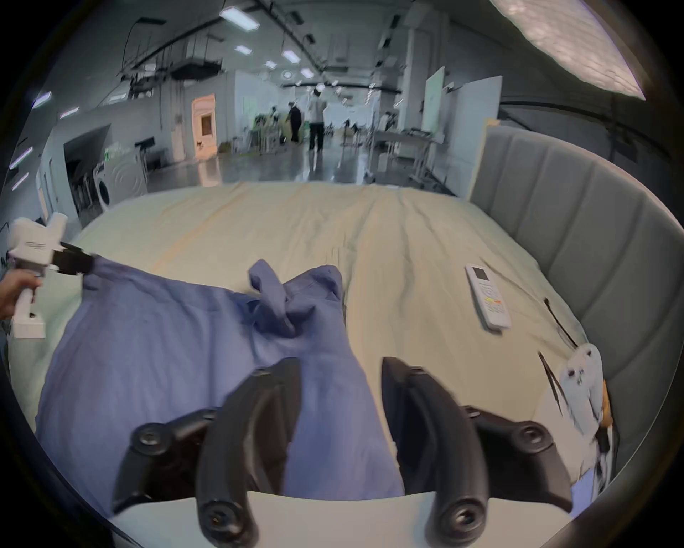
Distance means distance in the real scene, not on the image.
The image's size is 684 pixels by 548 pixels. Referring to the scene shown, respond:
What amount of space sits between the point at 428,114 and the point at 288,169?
270.4 centimetres

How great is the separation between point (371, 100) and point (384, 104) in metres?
0.388

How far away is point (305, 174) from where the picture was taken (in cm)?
272.8

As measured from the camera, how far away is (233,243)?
1.136 ft

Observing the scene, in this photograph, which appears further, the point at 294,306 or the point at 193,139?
the point at 193,139

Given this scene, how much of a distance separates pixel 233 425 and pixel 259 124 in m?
6.542

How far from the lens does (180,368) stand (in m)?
0.155

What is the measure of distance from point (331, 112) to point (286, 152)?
2.179 m

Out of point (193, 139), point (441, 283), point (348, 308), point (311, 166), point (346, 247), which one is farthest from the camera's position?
point (193, 139)

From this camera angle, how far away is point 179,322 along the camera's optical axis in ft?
0.641

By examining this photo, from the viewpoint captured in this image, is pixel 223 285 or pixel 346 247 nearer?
pixel 223 285

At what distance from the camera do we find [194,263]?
11.59 inches

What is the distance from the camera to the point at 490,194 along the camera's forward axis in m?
0.554

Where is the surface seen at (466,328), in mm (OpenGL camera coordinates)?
(167, -73, -235)

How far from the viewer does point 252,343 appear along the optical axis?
0.192 m

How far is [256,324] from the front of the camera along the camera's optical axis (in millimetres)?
208

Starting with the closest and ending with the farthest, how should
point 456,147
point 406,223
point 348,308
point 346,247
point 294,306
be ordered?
point 294,306, point 348,308, point 346,247, point 406,223, point 456,147

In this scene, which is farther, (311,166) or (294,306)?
(311,166)

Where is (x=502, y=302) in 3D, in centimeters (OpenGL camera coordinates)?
(25.9, -4.5, -25.8)

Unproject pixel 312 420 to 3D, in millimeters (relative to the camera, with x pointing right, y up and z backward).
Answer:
(-25, -122, -141)

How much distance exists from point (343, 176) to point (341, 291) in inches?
112.12

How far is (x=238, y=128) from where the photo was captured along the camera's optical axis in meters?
4.607

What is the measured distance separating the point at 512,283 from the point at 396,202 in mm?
396
